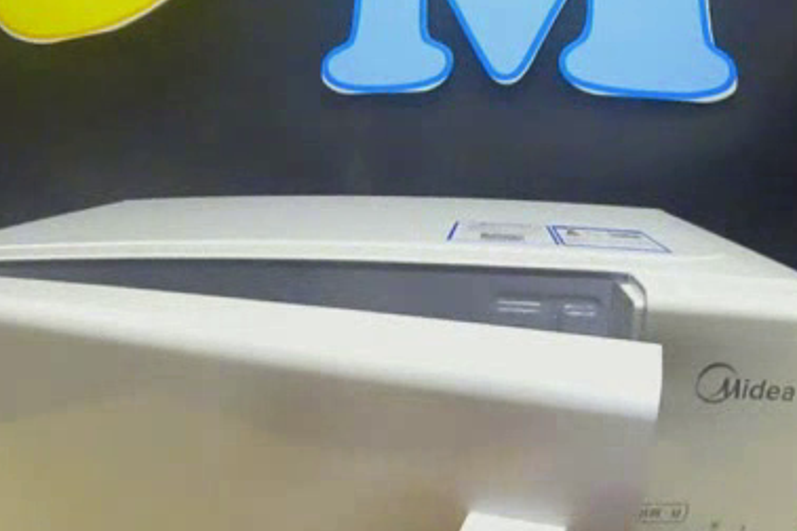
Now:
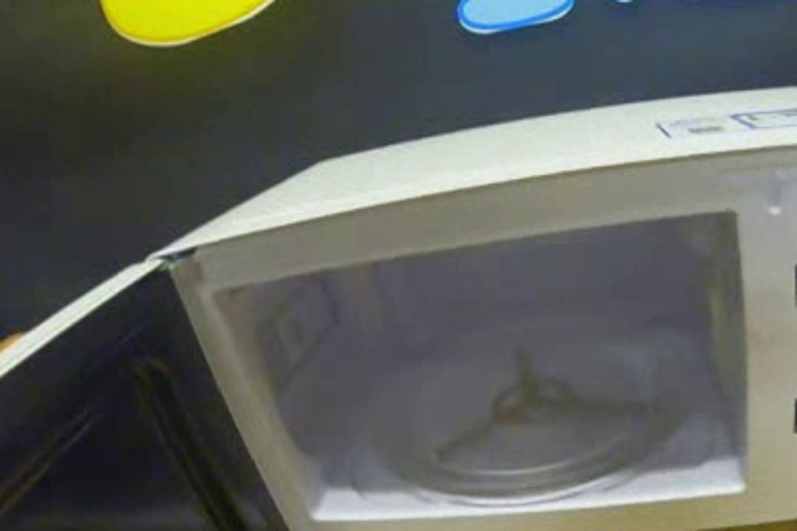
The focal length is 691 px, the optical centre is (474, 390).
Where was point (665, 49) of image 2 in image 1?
[535, 144]
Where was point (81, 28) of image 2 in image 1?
out of view
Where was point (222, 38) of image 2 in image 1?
[83, 45]
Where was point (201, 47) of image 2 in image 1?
[60, 50]
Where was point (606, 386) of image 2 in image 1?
hidden
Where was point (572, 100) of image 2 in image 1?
[412, 180]
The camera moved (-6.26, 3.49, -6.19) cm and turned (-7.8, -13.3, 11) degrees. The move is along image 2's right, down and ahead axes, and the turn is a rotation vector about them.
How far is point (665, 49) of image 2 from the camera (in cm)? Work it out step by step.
Same point in image 1: (535, 144)
Lens distortion: too large to triangulate
Depth by eye ≈ 54.3 cm
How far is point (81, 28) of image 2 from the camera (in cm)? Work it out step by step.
Same point in image 1: out of view, so can't triangulate
Depth by eye ≈ 59.3 cm
